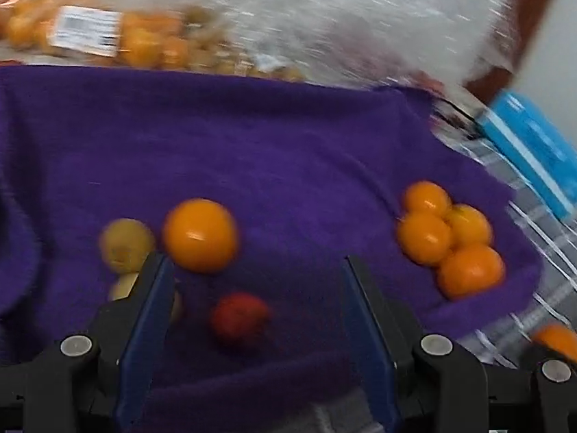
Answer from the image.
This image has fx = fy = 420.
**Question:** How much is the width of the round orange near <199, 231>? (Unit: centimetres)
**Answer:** Somewhere near 3.5 centimeters.

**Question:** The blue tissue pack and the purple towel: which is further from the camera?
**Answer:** That would be the blue tissue pack.

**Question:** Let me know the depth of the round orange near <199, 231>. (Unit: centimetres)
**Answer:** Looks like 18.3 centimeters.

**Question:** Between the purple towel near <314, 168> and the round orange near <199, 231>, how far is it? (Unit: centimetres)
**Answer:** About 13.4 centimeters.

